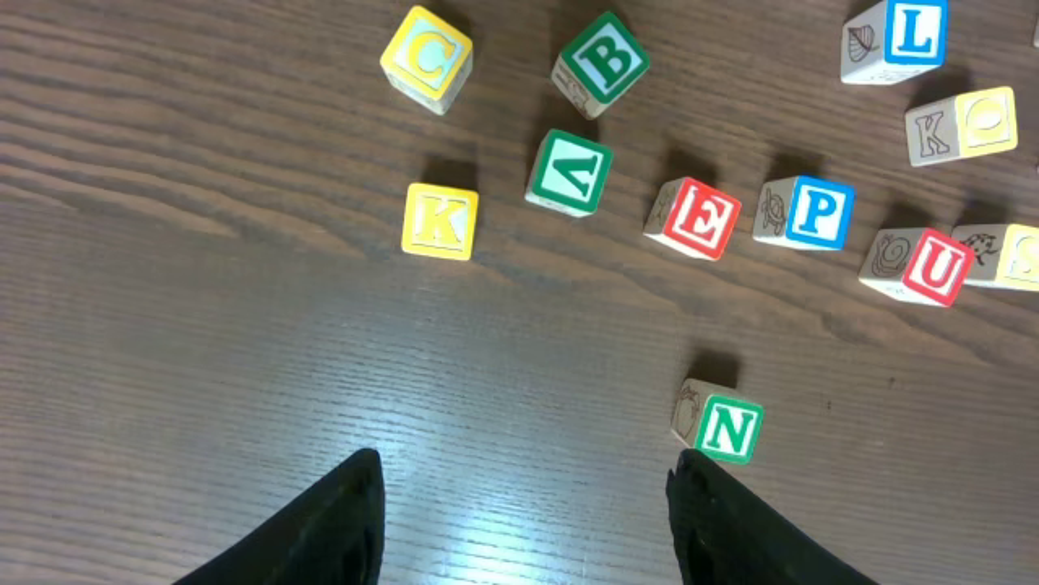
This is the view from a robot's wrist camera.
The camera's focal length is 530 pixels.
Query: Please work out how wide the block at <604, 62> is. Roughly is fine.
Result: 4 cm.
